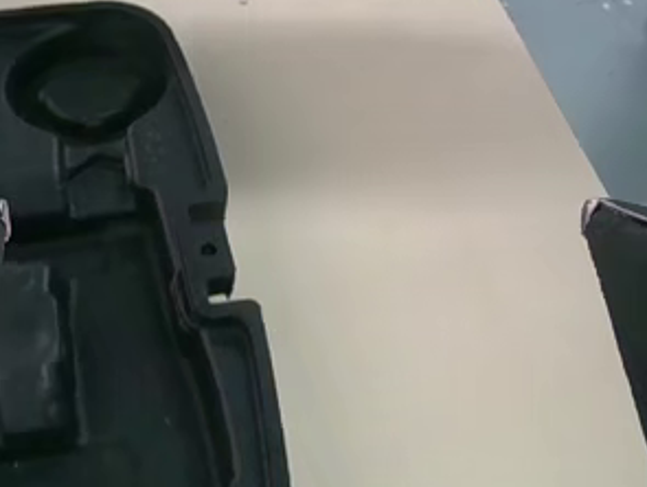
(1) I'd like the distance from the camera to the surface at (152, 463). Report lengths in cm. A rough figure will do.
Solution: Around 23 centimeters.
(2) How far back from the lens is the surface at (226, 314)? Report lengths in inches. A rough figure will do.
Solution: About 9 inches.
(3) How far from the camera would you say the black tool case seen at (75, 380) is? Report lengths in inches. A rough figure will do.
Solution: 9 inches, roughly.
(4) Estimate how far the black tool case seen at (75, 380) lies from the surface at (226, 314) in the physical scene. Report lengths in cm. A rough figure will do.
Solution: Roughly 5 centimeters.
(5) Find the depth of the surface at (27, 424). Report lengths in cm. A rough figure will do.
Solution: About 22 centimeters.
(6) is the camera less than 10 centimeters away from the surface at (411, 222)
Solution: no
